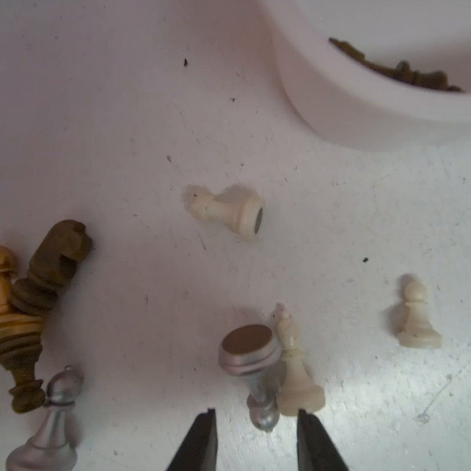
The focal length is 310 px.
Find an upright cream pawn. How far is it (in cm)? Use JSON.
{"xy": [416, 316], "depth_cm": 12.4}
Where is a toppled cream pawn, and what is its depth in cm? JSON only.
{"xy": [225, 210], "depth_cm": 12.3}
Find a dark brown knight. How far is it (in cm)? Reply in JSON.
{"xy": [56, 260], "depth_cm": 12.4}
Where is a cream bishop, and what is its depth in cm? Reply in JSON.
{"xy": [295, 368], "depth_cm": 13.1}
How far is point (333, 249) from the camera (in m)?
0.129
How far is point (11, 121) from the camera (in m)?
0.135
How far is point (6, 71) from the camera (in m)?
0.134
